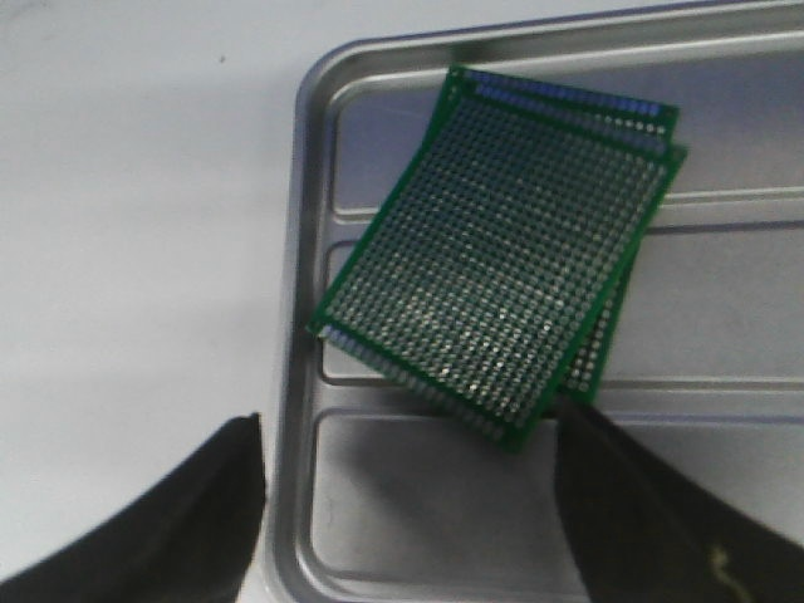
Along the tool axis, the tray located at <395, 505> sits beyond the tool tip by 0.021 meters.
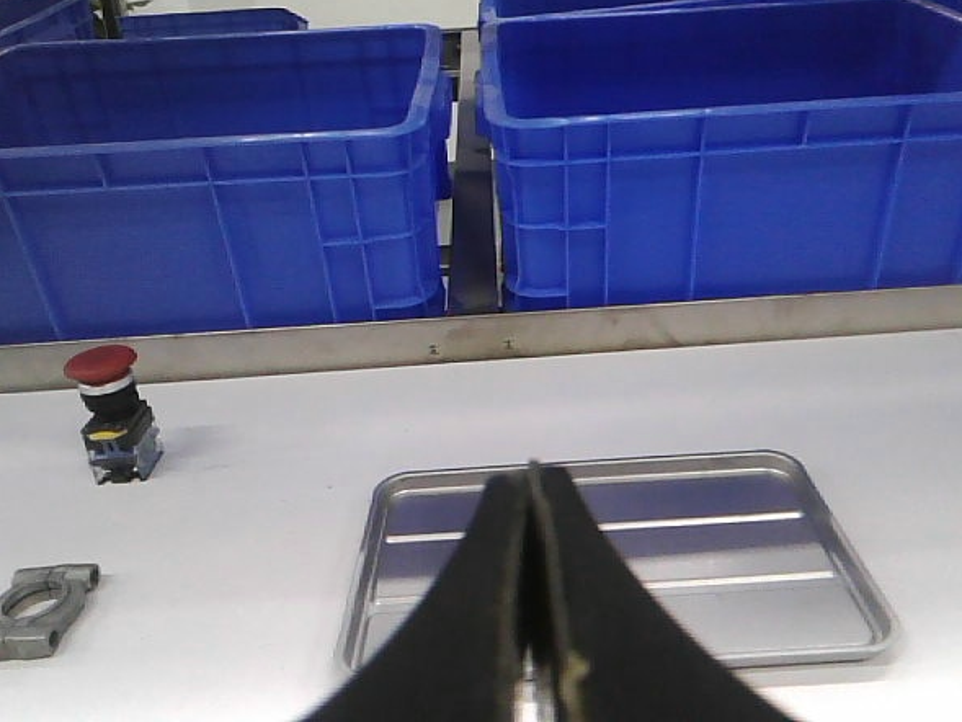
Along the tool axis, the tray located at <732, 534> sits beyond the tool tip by 0.247 meters.
